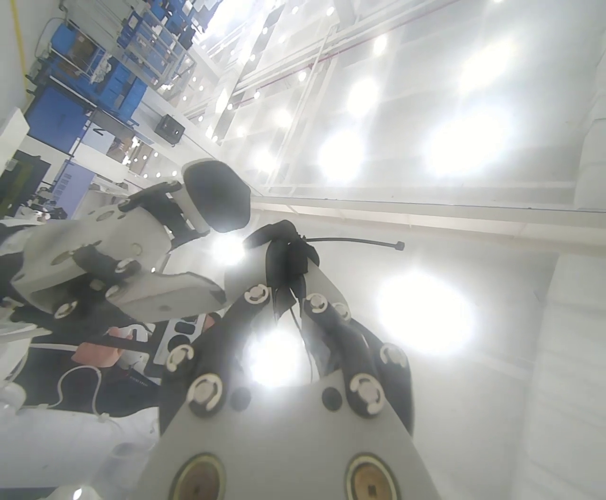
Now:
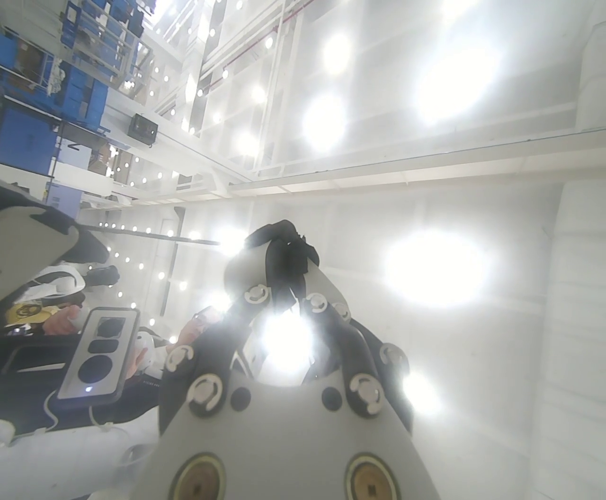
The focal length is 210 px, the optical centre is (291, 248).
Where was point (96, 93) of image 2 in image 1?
[135, 89]
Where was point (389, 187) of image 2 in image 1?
[392, 226]
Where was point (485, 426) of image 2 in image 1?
[457, 494]
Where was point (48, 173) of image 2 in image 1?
[69, 152]
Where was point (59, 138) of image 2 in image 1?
[89, 122]
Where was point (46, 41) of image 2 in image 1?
[103, 38]
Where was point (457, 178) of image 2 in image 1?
[457, 230]
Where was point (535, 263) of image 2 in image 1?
[524, 327]
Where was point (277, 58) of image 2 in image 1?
[307, 91]
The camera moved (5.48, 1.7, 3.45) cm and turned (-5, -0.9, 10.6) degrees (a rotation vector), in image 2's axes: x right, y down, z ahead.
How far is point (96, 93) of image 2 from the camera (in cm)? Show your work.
Match in image 1: (135, 89)
Lens distortion: small
Corrected for the turn = (135, 89) rotated by (5, 0.9, -10.6) degrees = (100, 95)
Shift in x = 100 - 96 = 4 px, too small to triangulate
Depth: about 456.4 cm
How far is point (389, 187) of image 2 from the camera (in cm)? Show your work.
Match in image 1: (392, 226)
Lens distortion: small
Corrected for the turn = (392, 226) rotated by (5, 0.9, -10.6) degrees = (390, 188)
Shift in x = 390 - 389 = 1 px, too small to triangulate
Depth: about 559.6 cm
